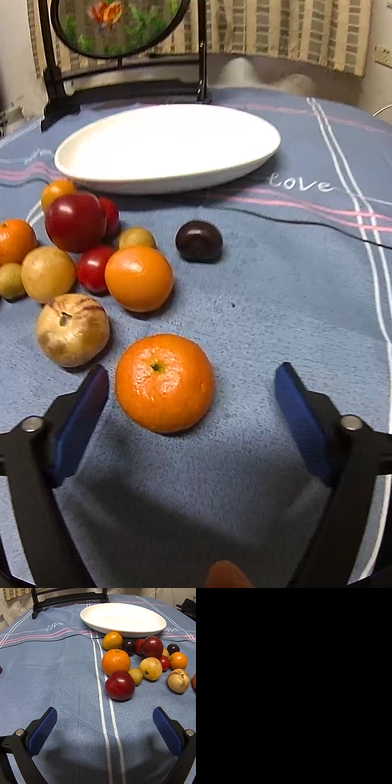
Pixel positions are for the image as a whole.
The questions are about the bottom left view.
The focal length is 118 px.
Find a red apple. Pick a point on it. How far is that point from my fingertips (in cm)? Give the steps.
Where the fingertips would meet: pixel (104, 704), depth: about 13.1 cm
Red apple: pixel (120, 685), depth: about 14.1 cm
Ahead = object depth - fingertip depth = 14.1 - 13.1 = 1.0 cm
Right of the fingertips: about 1.9 cm
Down from the fingertips: about -2.1 cm
Total distance = sqrt(ahead^2 + right^2 + down^2) = sqrt(1.0^2 + 1.9^2 + (-2.1)^2) = 3.0 cm
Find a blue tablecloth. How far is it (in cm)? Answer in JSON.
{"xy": [47, 667], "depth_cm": 19.9}
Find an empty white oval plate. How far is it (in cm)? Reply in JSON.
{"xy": [124, 619], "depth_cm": 34.1}
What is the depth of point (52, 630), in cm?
29.5
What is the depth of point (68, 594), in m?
0.449
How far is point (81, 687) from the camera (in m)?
0.170
